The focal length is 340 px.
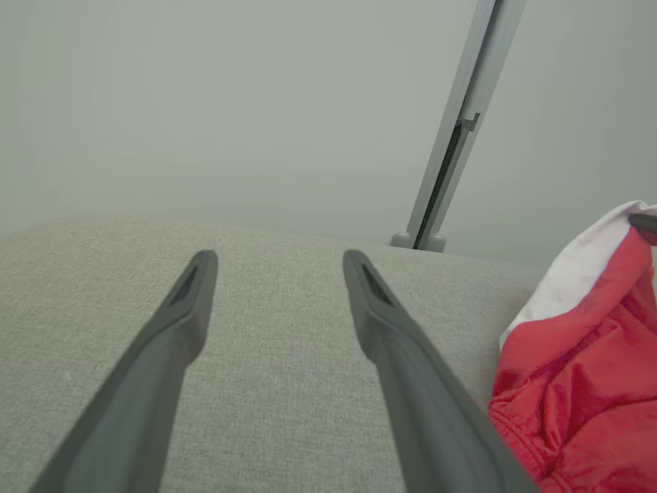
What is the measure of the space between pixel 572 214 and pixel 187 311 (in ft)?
3.132

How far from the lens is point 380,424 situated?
0.680 feet

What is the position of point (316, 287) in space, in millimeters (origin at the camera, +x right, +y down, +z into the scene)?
(-12, 40, 328)

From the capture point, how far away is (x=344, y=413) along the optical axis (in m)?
0.209

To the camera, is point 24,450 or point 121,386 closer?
point 121,386

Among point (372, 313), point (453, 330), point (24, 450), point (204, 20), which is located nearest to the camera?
point (372, 313)

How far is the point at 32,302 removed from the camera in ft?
0.790

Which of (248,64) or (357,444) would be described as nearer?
(357,444)

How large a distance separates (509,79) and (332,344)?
0.674 meters

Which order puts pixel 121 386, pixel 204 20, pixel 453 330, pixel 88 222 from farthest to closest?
pixel 204 20
pixel 88 222
pixel 453 330
pixel 121 386

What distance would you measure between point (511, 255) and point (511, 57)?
0.442 m

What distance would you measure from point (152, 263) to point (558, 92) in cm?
79.5

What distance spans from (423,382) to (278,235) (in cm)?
37.0

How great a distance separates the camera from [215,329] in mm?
250

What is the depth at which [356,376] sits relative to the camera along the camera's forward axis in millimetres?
235

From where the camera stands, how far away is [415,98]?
68.0 cm

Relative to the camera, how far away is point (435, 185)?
802mm

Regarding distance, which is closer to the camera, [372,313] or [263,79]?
[372,313]

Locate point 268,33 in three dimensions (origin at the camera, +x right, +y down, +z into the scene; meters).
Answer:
(-0.111, -0.394, 0.611)

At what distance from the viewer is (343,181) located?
75.2 centimetres

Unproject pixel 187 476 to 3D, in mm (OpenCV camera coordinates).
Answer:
(-73, 121, 158)

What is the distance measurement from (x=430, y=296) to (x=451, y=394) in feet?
0.965

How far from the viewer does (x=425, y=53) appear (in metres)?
0.643
